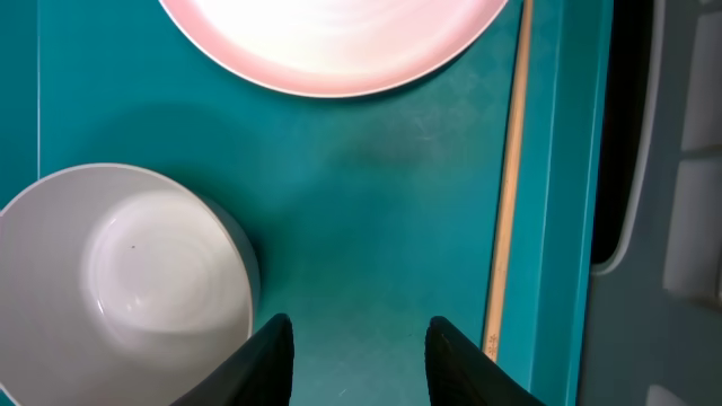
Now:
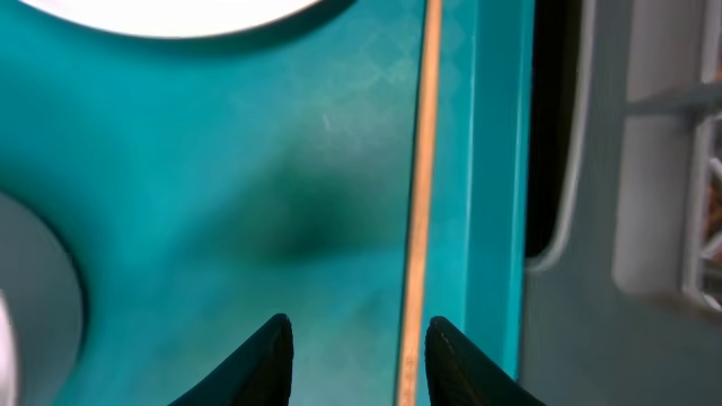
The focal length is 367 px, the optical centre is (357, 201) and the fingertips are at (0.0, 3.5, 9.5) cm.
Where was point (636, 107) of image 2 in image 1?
[689, 155]
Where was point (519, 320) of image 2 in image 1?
[584, 315]
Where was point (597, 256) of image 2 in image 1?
[651, 266]
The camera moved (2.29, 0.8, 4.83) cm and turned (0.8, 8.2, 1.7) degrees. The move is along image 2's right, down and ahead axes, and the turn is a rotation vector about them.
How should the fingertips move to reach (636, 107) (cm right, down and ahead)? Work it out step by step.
Match in image 1: (689, 155)
Lens distortion: small
Without the rotation = (689, 155) rotated by (-0.8, -8.2, -1.7) degrees = (602, 157)
Shift in y = 157 - 107 = 50 px
Pixels from centre = 157 - 201 = -44 px
Depth = (focal length * move down - pixels from centre * move ahead) / shift = (367 * 0.8 - (-44) * 4.83) / 50 = (293.6 - (-212.52)) / 50 = 506.12 / 50 = 10.1 cm
Right of the camera = (x - centre x) * depth / focal length = (636 - 357) * 10.1 / 367 = 7.7 cm
Down from the camera = (y - centre y) * depth / focal length = (107 - 201) * 10.1 / 367 = -2.6 cm
Offset = (right, down, depth) - fingertips = (7.7, -2.6, 10.1) - (0.0, 3.5, 9.5) = (7.7, -6.1, 0.6) cm
Between the fingers? no
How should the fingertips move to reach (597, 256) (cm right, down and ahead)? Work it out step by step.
Match in image 1: (651, 266)
Lens distortion: small, but the parallax is too slight for a reliable depth
Depth by eye ≈ 10.9 cm
Right of the camera = (x - centre x) * depth / focal length = (597 - 357) * 10.9 / 367 = 7.1 cm
Down from the camera = (y - centre y) * depth / focal length = (256 - 201) * 10.9 / 367 = 1.6 cm
Offset = (right, down, depth) - fingertips = (7.1, 1.6, 10.9) - (0.0, 3.5, 9.5) = (7.1, -1.9, 1.4) cm
Between the fingers? no
